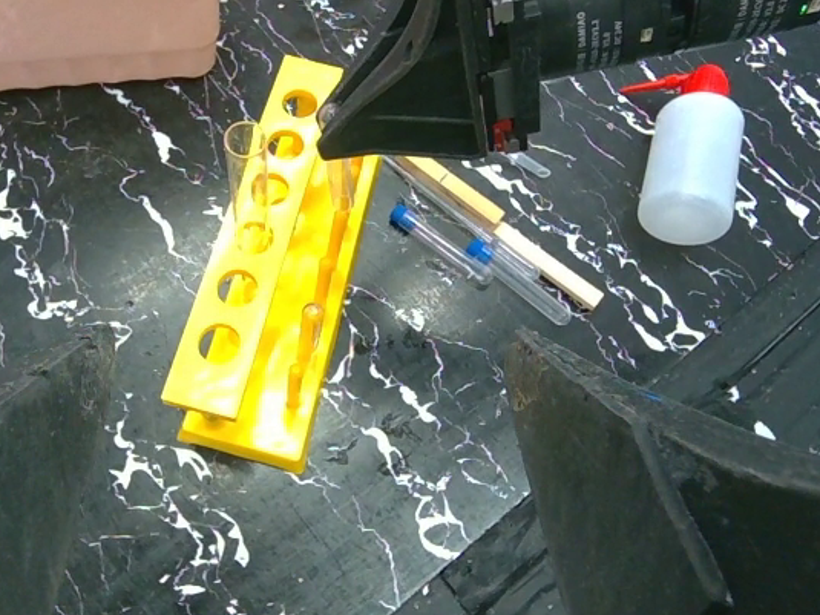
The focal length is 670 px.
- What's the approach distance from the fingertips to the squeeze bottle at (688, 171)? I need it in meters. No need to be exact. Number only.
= 0.25
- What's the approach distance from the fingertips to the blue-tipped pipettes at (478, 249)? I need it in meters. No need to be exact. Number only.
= 0.22
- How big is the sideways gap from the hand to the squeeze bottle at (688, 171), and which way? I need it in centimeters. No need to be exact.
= right by 26
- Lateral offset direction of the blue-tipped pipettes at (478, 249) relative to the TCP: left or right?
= right
